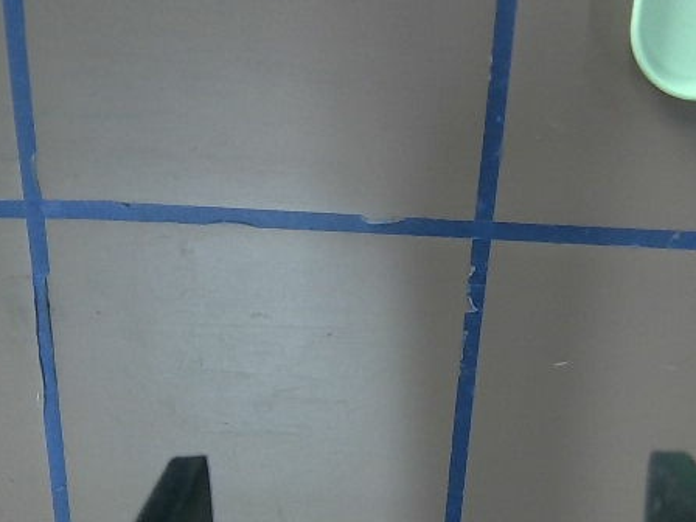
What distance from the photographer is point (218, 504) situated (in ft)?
1.420

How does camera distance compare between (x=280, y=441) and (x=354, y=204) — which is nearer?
(x=354, y=204)

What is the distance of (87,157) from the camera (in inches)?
15.21

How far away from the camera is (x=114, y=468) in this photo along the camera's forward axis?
43.2 centimetres

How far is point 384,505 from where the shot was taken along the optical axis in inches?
16.76

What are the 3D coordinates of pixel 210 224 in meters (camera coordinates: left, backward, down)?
(0.073, -0.389, -0.019)

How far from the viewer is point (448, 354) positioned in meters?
0.399

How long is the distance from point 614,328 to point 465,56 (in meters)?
0.165

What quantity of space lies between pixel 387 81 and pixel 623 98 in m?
0.117

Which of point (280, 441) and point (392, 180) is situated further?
point (280, 441)

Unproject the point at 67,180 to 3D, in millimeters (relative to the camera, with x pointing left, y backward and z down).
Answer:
(147, -390, -42)

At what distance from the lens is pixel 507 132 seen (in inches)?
14.45

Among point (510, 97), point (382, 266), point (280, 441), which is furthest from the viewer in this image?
point (280, 441)

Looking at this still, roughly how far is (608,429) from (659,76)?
0.634ft

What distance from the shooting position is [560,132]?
1.197ft

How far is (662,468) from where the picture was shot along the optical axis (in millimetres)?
133

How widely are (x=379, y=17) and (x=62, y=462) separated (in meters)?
0.311

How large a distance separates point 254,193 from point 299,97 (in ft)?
0.179

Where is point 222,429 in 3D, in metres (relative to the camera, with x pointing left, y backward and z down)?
(0.072, -0.419, 0.098)

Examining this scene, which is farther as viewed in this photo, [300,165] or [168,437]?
[168,437]

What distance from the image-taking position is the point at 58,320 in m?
0.410

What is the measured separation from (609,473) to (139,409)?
0.903 ft

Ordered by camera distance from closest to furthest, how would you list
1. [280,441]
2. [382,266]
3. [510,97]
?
1. [510,97]
2. [382,266]
3. [280,441]
